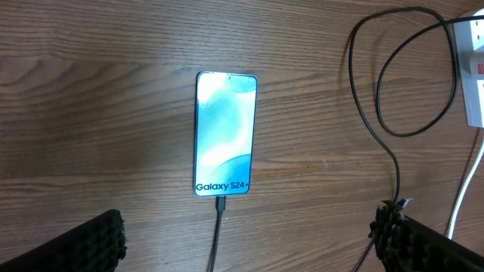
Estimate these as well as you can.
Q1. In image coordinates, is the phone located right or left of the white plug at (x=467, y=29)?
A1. Left

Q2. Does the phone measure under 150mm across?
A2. Yes

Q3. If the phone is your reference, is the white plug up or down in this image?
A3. Up

